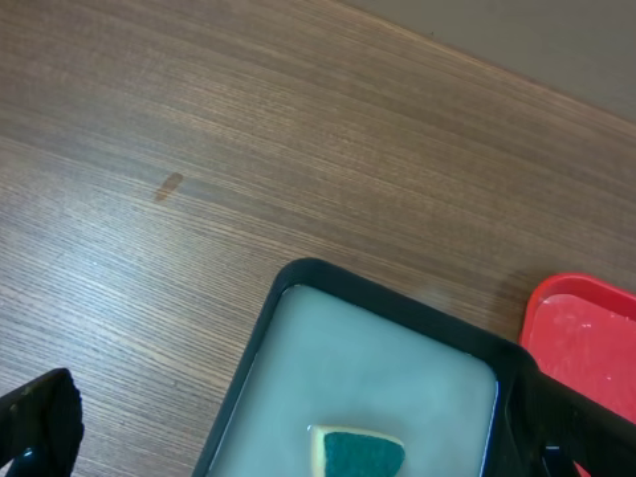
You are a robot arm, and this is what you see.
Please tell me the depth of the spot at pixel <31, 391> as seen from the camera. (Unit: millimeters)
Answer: 77
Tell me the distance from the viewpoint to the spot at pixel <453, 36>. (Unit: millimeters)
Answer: 430
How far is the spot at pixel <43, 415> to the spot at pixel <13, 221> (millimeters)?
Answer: 276
